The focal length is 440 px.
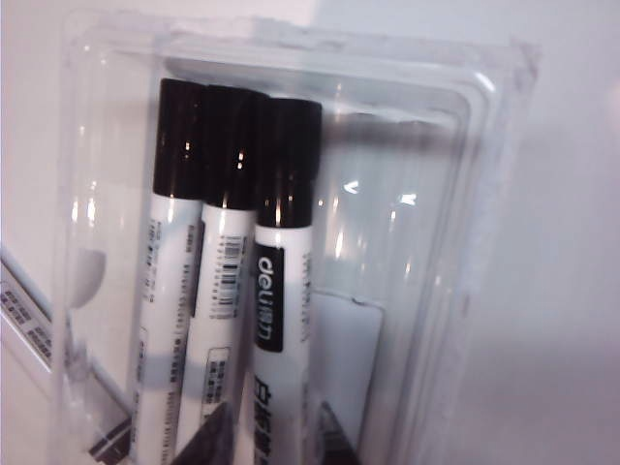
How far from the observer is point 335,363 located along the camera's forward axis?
11.6 centimetres

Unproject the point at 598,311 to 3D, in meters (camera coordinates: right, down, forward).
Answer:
(0.068, 0.019, 0.107)

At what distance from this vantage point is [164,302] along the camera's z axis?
124 millimetres

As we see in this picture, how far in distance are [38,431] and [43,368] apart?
0.028m

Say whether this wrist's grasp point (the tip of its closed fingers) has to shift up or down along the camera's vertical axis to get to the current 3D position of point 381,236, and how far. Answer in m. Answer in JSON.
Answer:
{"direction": "up", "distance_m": 0.036}

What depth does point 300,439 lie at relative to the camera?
0.112 m

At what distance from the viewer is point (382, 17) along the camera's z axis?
0.110m

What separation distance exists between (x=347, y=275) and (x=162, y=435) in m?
0.073

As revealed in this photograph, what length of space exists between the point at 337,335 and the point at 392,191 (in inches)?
1.60

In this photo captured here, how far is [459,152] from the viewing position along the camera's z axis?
11.0cm

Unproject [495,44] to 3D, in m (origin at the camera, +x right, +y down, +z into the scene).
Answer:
(0.043, -0.044, 0.105)

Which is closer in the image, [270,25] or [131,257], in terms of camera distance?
[270,25]

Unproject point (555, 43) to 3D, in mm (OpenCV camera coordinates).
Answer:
(55, -43, 101)

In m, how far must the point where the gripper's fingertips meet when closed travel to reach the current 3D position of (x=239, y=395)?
0.038

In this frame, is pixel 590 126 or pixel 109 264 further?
pixel 109 264

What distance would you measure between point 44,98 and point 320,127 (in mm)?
99

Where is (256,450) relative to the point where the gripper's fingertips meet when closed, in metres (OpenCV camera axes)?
(-0.006, 0.019, 0.018)

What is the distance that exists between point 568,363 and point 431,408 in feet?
0.119

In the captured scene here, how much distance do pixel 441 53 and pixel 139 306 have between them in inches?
4.68

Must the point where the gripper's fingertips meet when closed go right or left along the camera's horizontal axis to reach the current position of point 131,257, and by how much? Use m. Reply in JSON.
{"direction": "left", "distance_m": 0.051}

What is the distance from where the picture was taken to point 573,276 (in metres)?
0.108

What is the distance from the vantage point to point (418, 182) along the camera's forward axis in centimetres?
11.3

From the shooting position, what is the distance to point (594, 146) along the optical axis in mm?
102

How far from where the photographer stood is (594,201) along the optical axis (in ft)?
0.341
